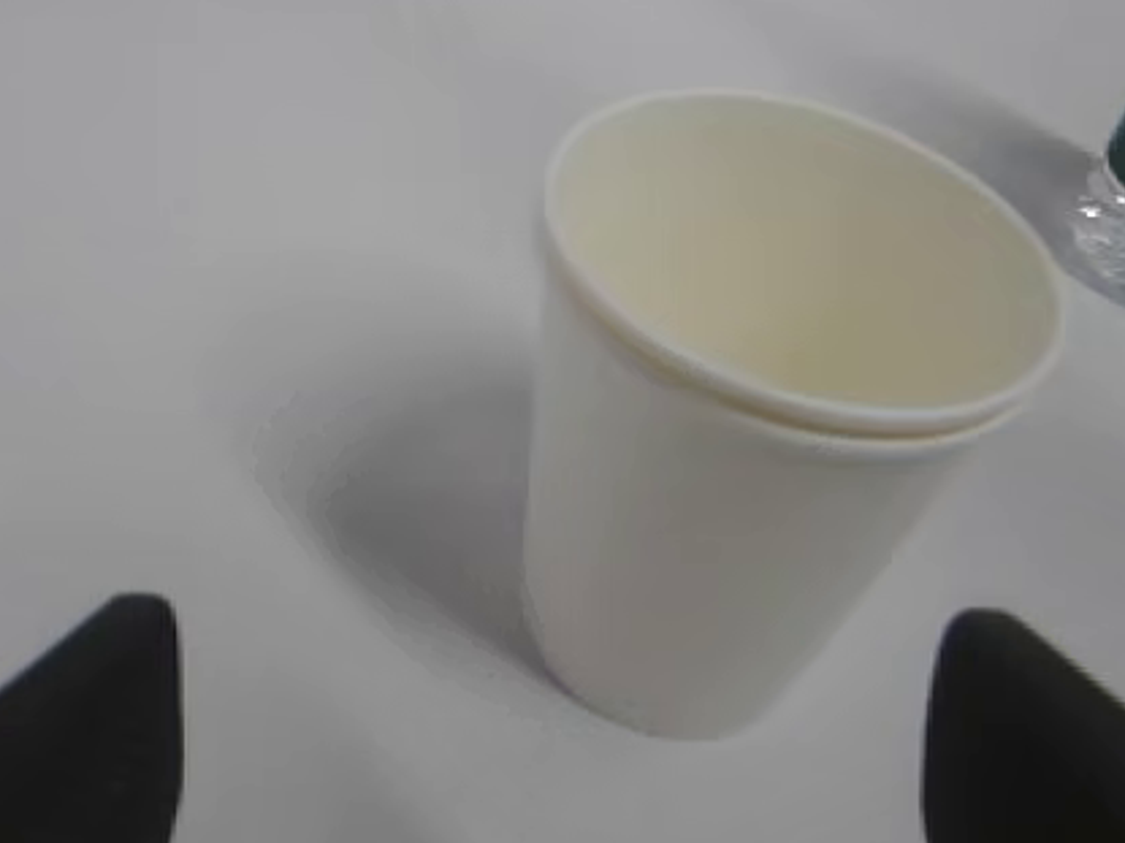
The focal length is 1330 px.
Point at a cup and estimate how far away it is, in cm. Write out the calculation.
Location: (801, 313)
Endpoints: (777, 699), (813, 106)
Apparent span = sqrt((813 - 777)^2 + (699 - 106)^2) = 594 px
Actual span: about 9.5 cm
Depth = focal length * actual span / apparent span = 1330 * 9.5 / 594 = 21.3 cm
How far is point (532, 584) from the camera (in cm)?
21.9
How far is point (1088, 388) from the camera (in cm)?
30.2
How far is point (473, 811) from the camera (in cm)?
20.0
